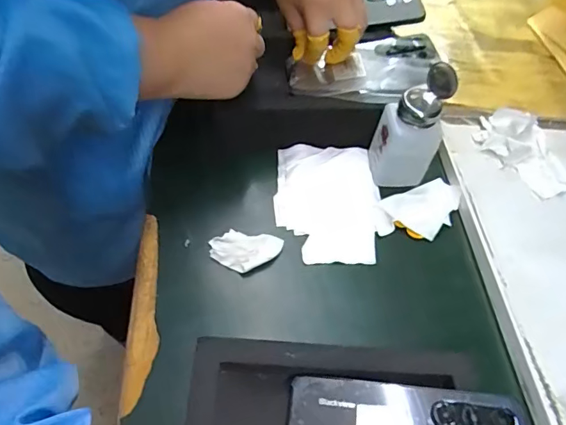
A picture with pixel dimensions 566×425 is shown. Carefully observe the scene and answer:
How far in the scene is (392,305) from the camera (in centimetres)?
43.5

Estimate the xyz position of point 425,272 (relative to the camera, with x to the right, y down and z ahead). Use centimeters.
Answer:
(13.9, 5.9, 45.4)

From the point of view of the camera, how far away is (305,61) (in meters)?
0.537

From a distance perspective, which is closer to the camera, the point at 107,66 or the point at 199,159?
the point at 107,66

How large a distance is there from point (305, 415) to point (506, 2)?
728mm

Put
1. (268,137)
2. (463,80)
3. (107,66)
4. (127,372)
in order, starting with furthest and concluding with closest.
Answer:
1. (463,80)
2. (268,137)
3. (127,372)
4. (107,66)

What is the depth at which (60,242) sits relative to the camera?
588 mm

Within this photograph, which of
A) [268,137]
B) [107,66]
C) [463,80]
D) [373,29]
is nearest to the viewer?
[107,66]

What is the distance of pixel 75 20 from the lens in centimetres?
29.9

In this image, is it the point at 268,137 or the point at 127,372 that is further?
the point at 268,137

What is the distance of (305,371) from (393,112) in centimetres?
26.3

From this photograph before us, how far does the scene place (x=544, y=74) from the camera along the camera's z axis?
66.1 centimetres

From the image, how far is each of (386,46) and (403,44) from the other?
0.019 meters

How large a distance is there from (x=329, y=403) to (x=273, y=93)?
1.079 ft

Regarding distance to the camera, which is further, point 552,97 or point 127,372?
point 552,97

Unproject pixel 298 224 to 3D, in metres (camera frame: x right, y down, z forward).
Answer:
(0.016, 0.013, 0.468)

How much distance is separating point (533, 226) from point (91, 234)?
0.500 metres

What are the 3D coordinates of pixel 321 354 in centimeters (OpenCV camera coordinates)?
(3.0, 11.2, 36.5)

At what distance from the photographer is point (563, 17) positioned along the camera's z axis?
0.710 metres

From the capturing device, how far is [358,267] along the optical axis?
45.2 cm

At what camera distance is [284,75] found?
545 mm

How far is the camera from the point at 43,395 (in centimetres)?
27.6

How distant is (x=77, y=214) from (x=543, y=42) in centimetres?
70.2
